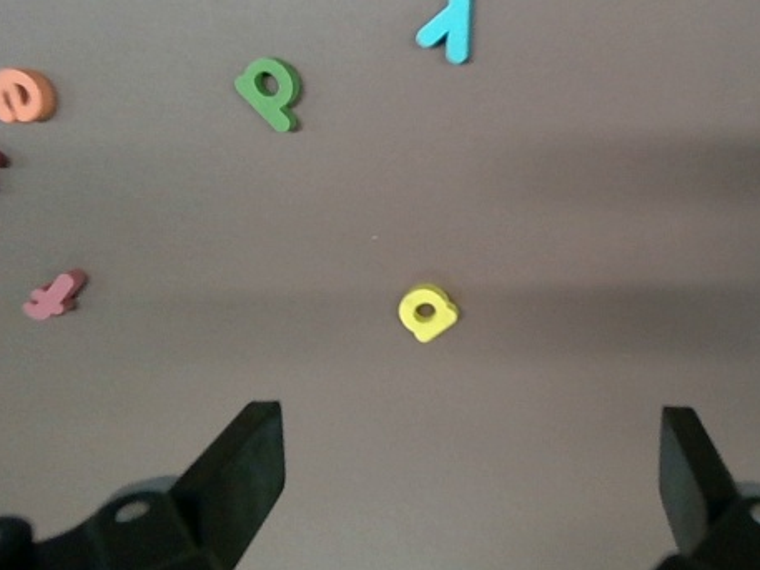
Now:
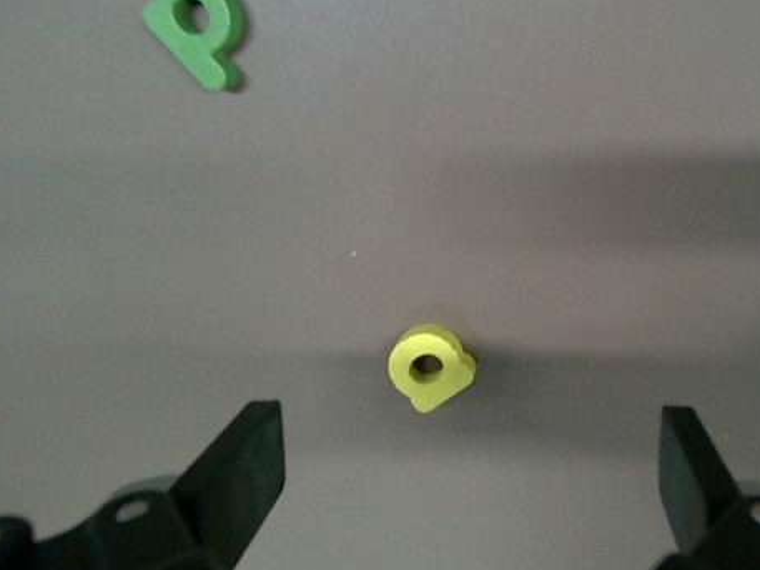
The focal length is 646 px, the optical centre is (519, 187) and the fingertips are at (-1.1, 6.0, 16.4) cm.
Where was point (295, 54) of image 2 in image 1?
[333, 106]
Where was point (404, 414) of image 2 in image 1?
[410, 343]
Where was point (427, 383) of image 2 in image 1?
[425, 323]
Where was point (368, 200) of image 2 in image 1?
[384, 201]
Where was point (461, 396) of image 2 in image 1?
[450, 329]
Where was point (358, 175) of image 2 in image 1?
[377, 185]
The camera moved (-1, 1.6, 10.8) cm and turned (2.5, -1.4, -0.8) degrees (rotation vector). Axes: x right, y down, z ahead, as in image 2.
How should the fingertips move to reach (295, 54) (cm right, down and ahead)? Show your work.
Same point in image 1: (333, 106)
Lens distortion: small
With the camera's turn undone = (333, 106) rotated by (-2.5, 1.4, 0.8) degrees = (352, 132)
Shift in y = 132 - 54 = 78 px
Pixels from centre = 132 - 187 = -55 px
Depth = (focal length * move down - pixels from centre * move ahead) / shift = (646 * 1.6 - (-55) * 10.8) / 78 = (1033.6 - (-594)) / 78 = 1627.6 / 78 = 20.9 cm
Right of the camera = (x - centre x) * depth / focal length = (295 - 519) * 20.9 / 646 = -7.2 cm
Down from the camera = (y - centre y) * depth / focal length = (54 - 187) * 20.9 / 646 = -4.3 cm
Offset = (right, down, depth) - fingertips = (-7.2, -4.3, 20.9) - (-1.1, 6.0, 16.4) = (-6.1, -10.3, 4.5) cm
Would closing now pinch that exact spot? no
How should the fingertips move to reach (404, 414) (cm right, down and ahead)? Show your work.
Same point in image 1: (410, 343)
Lens distortion: small
With the camera's turn undone = (410, 343) rotated by (-2.5, 1.4, 0.8) degrees = (423, 371)
Shift in y = 371 - 414 = -43 px
Pixels from centre = 371 - 187 = 184 px
Depth = (focal length * move down - pixels from centre * move ahead) / shift = (646 * 1.6 - 184 * 10.8) / (-43) = (1033.6 - 1987.2) / (-43) = -953.6 / (-43) = 22.2 cm
Right of the camera = (x - centre x) * depth / focal length = (404 - 519) * 22.2 / 646 = -4.0 cm
Down from the camera = (y - centre y) * depth / focal length = (414 - 187) * 22.2 / 646 = 7.8 cm
Offset = (right, down, depth) - fingertips = (-4.0, 7.8, 22.2) - (-1.1, 6.0, 16.4) = (-2.9, 1.8, 5.8) cm
Would closing now pinch that exact spot? no
